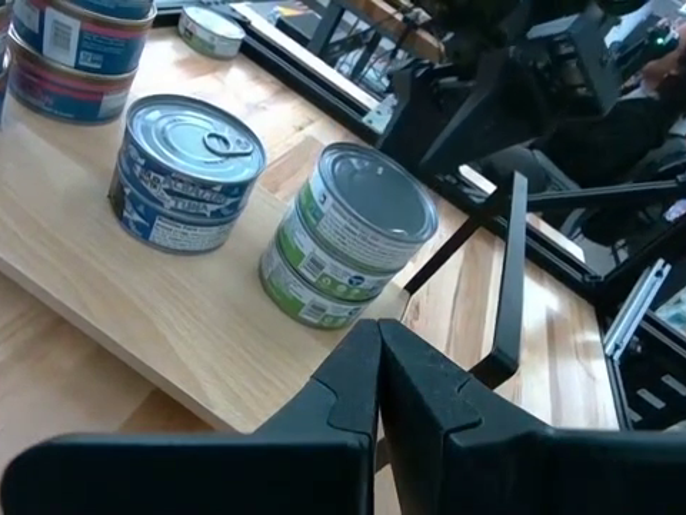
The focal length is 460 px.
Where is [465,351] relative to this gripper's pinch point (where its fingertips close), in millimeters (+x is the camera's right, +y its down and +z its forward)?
(111, 72, 346)

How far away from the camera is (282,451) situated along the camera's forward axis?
0.113ft

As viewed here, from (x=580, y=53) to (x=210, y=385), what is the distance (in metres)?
0.260

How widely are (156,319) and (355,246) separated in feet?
0.389

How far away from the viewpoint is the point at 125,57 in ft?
1.054

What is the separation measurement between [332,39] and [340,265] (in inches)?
68.80

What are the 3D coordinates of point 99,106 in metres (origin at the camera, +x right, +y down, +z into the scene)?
(-0.179, -0.110, 0.336)

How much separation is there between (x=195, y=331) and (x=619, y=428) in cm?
47.3

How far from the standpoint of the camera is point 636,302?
24.43 inches

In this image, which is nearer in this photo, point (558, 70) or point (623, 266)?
point (558, 70)

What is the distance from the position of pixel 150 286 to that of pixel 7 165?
120 millimetres

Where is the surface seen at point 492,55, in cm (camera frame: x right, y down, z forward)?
(8.6, -11.7, 26.9)

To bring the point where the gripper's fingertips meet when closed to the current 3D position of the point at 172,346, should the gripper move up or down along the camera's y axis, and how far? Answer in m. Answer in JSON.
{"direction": "down", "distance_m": 0.029}

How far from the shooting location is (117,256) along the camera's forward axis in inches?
10.76

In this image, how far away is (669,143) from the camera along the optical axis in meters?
1.807

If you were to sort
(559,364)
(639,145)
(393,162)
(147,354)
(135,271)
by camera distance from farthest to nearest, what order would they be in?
(639,145)
(559,364)
(393,162)
(135,271)
(147,354)

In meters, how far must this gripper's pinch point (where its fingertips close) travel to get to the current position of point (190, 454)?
0.078

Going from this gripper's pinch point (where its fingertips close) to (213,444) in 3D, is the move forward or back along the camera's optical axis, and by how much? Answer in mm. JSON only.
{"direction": "back", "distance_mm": 74}

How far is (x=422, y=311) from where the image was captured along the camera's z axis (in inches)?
18.39

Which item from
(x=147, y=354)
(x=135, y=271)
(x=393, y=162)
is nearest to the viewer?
(x=147, y=354)

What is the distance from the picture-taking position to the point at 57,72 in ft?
1.012

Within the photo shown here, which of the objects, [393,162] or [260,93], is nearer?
[393,162]

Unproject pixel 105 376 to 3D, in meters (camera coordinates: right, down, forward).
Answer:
(-0.139, 0.069, 0.266)

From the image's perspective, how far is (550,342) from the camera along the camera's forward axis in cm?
55.2

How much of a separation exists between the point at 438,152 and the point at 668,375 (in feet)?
2.128

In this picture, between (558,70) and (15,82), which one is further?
(15,82)

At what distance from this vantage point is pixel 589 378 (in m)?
0.542
